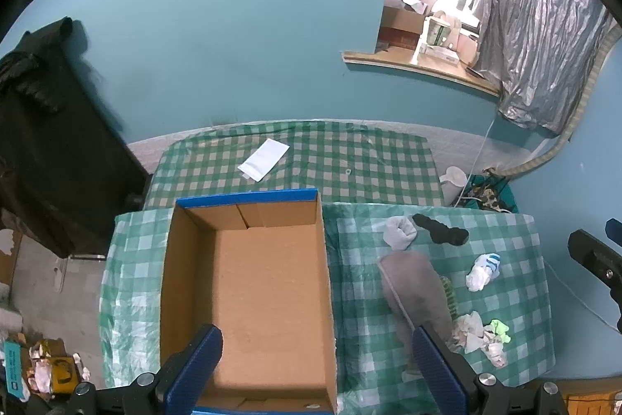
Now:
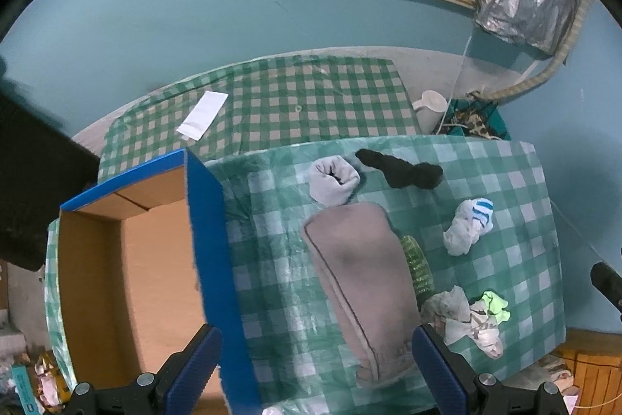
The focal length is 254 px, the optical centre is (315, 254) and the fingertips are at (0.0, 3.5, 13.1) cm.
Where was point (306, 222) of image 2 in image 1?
[379, 258]
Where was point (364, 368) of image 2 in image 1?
[410, 368]
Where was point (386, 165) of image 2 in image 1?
[432, 226]
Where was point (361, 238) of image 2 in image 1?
[418, 274]
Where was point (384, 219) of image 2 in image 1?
[430, 263]
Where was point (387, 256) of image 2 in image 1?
[433, 286]
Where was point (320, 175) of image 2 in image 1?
[394, 227]
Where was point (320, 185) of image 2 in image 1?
[393, 234]
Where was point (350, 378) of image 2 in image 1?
[398, 375]
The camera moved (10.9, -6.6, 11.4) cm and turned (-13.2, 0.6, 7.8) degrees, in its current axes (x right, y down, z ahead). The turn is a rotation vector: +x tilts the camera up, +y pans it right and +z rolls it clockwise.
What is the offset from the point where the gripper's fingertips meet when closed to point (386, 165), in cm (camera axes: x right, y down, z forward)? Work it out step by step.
Match in image 1: (432, 226)
Lens distortion: too large to triangulate
Depth ≈ 29.5 cm
Right of the camera ≈ 8.9 cm
Down from the camera ≈ -11.1 cm
Offset = (right, down, depth) − fingertips = (8.9, -11.1, 29.5) − (0.0, 3.5, 13.1) = (8.9, -14.6, 16.4) cm
Between the fingers? no
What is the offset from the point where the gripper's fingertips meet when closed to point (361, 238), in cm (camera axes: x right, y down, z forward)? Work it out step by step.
Match in image 1: (418, 274)
Lens distortion: too large to triangulate
Depth ≈ 28.0 cm
Right of the camera = (x − centre x) × depth ÷ focal length = (361 − 315) × 28.0 ÷ 254 = 5.1 cm
Down from the camera = (y − centre y) × depth ÷ focal length = (238 − 254) × 28.0 ÷ 254 = -1.8 cm
Offset = (right, down, depth) − fingertips = (5.1, -1.8, 28.0) − (0.0, 3.5, 13.1) = (5.1, -5.3, 14.9) cm
Between the fingers? no
